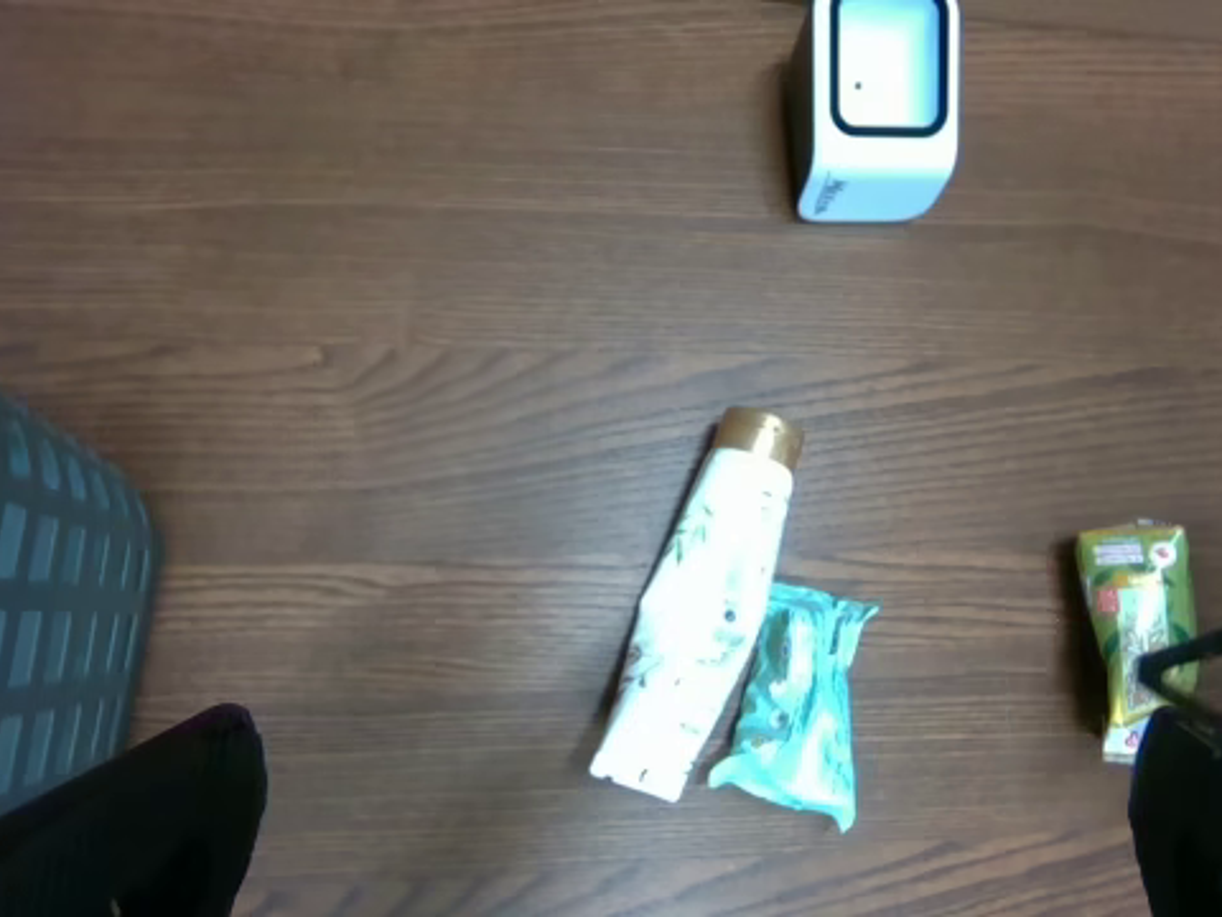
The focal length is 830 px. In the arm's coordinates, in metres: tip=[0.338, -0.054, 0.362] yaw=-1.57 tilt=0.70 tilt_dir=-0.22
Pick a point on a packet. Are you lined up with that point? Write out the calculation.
Packet: at (790, 765)
Where the gripper would land if it went straight down: (562, 670)
Error right in the image ≈ 0.117 m
Error up in the image ≈ -0.046 m
Image right, in the arm's axes = (cos(yaw), sin(yaw)) = (cos(-1.57), sin(-1.57)) = (0.001, -1.000)
Image up, in the arm's axes = (-sin(yaw), cos(yaw)) = (1.000, 0.001)
Move = error right × image right + error up × image up = 0.117 × (0.001, -1.000) + (-0.046) × (1.000, 0.001) = (-0.046, -0.117) m
Target = tip + move = (0.338, -0.054) + (-0.046, -0.117) = (0.292, -0.171) m
Length of the move = √((-0.046)² + (-0.117)²) = 0.126 m
Lined up (within 0.02 m)? 0.126 ≥ 0.02, so no
